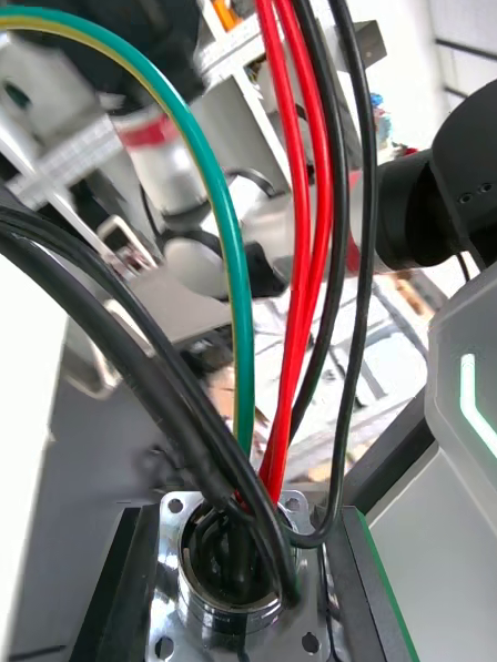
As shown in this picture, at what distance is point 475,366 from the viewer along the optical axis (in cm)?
15.6

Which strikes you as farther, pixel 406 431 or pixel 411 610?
pixel 406 431

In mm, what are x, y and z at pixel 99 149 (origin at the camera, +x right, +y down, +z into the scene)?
(-743, -908, 2147)

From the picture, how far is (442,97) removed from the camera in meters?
3.177

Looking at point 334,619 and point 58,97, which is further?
point 58,97

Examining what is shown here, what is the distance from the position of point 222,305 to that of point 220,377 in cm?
151.0

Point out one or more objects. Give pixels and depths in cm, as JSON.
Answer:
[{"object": "flanged socket", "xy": [235, 592], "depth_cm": 8.7}]

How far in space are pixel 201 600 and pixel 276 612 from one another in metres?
0.015

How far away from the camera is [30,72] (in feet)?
7.020

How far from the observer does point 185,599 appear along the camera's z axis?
0.289 ft

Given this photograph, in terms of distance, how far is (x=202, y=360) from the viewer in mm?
2822

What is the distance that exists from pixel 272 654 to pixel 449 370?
11.6 centimetres

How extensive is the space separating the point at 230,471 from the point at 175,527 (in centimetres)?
3.0

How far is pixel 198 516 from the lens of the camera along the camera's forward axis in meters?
0.098

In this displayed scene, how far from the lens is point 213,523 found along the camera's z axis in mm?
94

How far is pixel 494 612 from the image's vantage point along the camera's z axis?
5.21 inches

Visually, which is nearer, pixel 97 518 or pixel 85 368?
pixel 85 368

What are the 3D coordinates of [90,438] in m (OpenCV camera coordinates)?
(-0.669, 0.457, 1.850)
